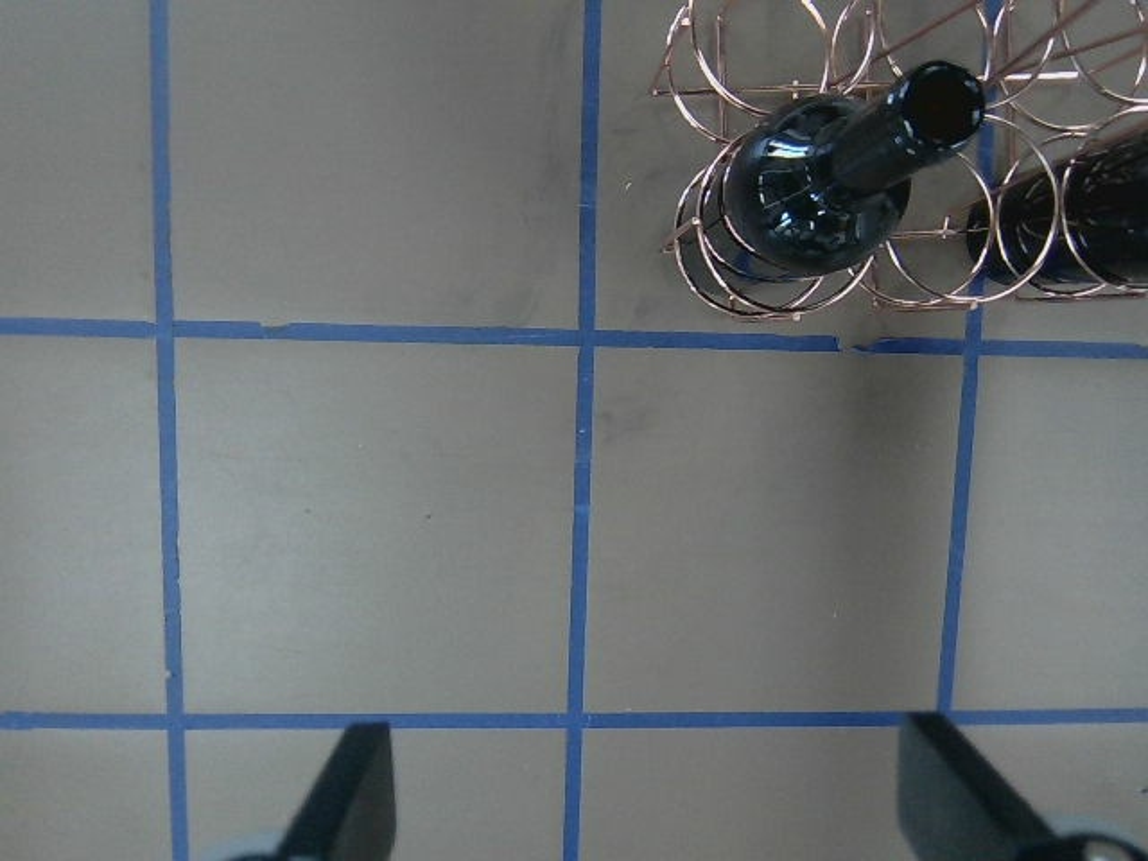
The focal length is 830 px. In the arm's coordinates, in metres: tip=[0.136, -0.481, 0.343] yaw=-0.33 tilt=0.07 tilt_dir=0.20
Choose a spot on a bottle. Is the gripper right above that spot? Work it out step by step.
Bottle: pixel (811, 192)
Going straight down, the gripper lands at: (567, 492)
Offset right in the picture ≈ 0.088 m
Offset up in the picture ≈ 0.138 m
Picture right, in the arm's axes = (cos(yaw), sin(yaw)) = (cos(-0.33), sin(-0.33)) = (0.946, -0.324)
Picture up, in the arm's axes = (-sin(yaw), cos(yaw)) = (0.324, 0.946)
Move = offset right × picture right + offset up × picture up = 0.088 × (0.946, -0.324) + 0.138 × (0.324, 0.946) = (0.128, 0.102) m
New position = tip + move = (0.136, -0.481) + (0.128, 0.102) = (0.264, -0.379) m
Length of the move = √(0.128² + 0.102²) = 0.164 m
Lined up (within 0.02 m)? 0.164 ≥ 0.02, so no
